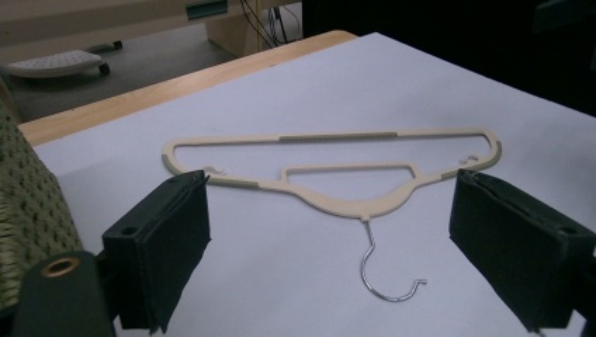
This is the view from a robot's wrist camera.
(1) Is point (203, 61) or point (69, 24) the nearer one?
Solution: The closer one is point (69, 24).
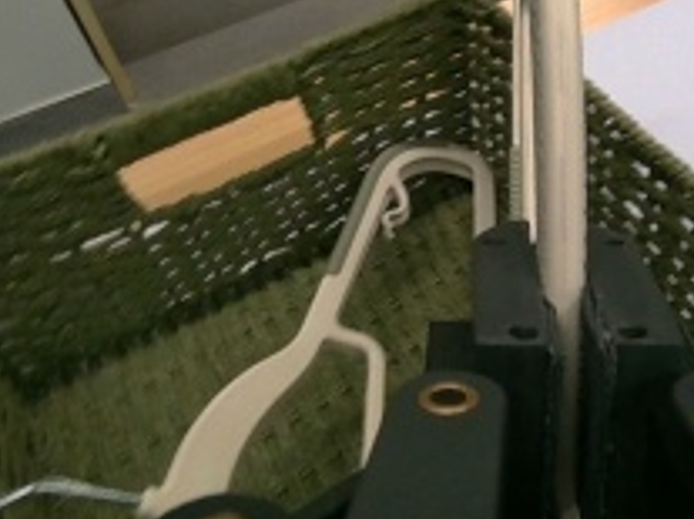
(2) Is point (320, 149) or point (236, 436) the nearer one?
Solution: The closer one is point (236, 436).
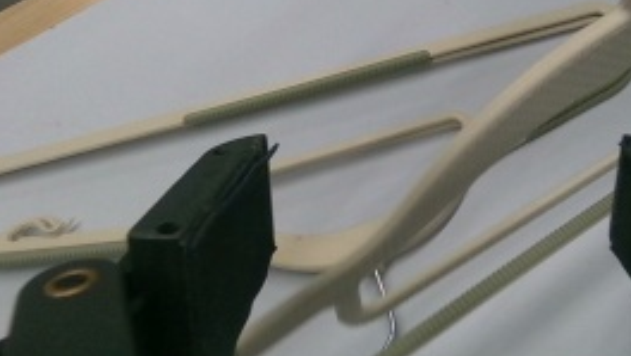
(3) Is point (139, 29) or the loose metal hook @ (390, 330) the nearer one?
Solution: The closer one is the loose metal hook @ (390, 330).
